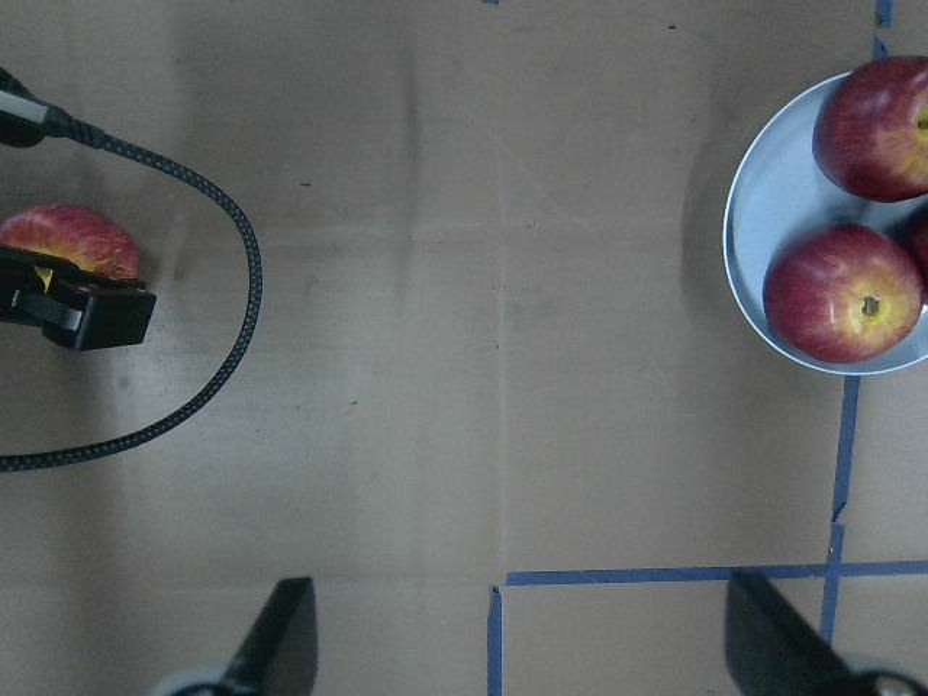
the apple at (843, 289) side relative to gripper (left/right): right
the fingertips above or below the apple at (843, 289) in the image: below
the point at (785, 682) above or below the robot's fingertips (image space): below
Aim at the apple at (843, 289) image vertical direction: up
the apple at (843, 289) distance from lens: 36.5 cm
